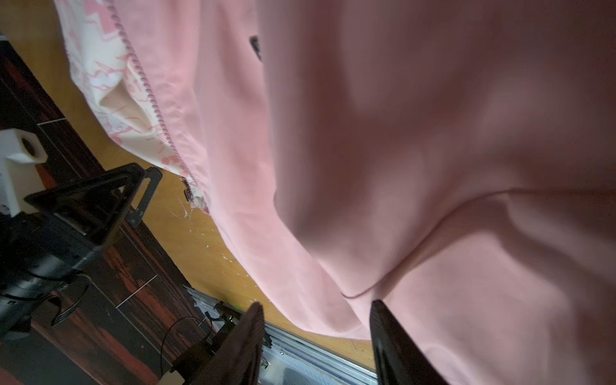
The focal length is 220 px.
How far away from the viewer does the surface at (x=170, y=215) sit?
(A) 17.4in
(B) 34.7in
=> A
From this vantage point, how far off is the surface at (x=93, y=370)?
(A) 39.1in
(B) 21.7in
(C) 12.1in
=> B
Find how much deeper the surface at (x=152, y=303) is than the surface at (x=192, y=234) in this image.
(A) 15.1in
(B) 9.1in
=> B
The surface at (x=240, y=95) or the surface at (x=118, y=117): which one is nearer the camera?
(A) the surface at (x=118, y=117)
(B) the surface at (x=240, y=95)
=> B
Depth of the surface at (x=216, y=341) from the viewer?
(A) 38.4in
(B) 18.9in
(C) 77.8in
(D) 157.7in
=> B
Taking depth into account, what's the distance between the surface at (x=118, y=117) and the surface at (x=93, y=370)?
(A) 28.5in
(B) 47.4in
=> A
